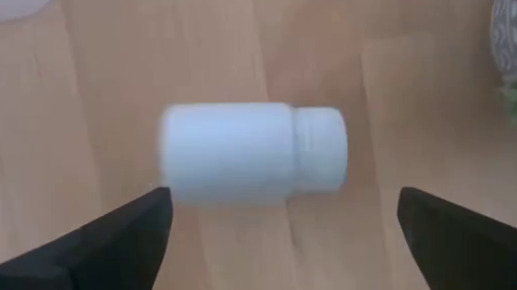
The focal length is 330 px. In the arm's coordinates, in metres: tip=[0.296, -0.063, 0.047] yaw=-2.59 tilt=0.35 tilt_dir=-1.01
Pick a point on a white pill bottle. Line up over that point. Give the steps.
White pill bottle: pixel (250, 150)
Going straight down, the gripper lands at: (269, 186)
Offset right in the picture ≈ -0.010 m
Offset up in the picture ≈ 0.019 m
Picture right, in the arm's axes = (cos(yaw), sin(yaw)) = (cos(-2.59), sin(-2.59)) = (-0.852, -0.524)
Picture up, in the arm's axes = (-sin(yaw), cos(yaw)) = (0.524, -0.852)
Move = offset right × picture right + offset up × picture up = -0.010 × (-0.852, -0.524) + 0.019 × (0.524, -0.852) = (0.018, -0.011) m
Goal = tip + move = (0.296, -0.063) + (0.018, -0.011) = (0.314, -0.074) m
Distance to move = √(0.018² + (-0.011)²) = 0.021 m
Lined up before moving (within 0.02 m)? 0.021 ≥ 0.02, so no
